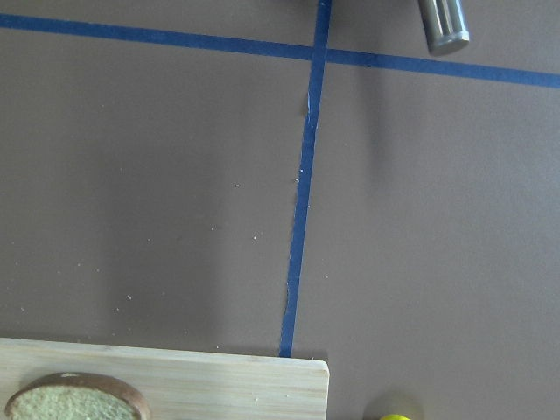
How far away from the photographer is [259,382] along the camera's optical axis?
1.058 feet

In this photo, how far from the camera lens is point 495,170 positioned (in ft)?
1.044

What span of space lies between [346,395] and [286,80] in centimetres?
25.9

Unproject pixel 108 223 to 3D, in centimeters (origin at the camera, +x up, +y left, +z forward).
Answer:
(-1.2, 13.7, 32.0)

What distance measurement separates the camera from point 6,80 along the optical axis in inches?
12.07

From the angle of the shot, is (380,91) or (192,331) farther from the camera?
(192,331)

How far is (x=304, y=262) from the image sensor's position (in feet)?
1.065

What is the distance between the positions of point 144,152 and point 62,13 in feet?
0.389

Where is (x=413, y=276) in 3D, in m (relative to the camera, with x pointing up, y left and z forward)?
(-0.055, -0.107, 0.327)

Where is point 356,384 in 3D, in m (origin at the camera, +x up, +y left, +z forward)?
(-0.146, -0.063, 0.336)

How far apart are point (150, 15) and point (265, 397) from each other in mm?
309

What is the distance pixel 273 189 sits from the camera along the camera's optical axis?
318mm

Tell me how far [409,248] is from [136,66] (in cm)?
25.4

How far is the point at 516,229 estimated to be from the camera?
1.062 ft

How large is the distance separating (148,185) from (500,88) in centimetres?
28.3

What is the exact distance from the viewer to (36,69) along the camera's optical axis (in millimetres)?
306

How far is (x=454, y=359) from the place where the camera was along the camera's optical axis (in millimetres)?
335

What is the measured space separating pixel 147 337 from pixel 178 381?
44 millimetres

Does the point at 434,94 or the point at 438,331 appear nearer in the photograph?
the point at 434,94

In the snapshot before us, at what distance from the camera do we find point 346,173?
317 millimetres
